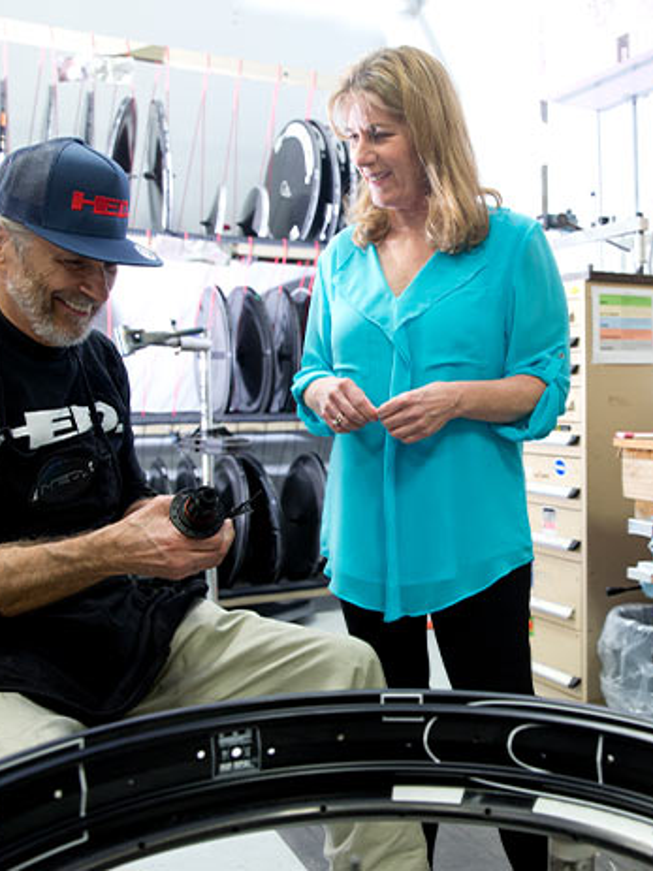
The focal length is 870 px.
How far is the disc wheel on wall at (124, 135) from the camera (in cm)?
353.5
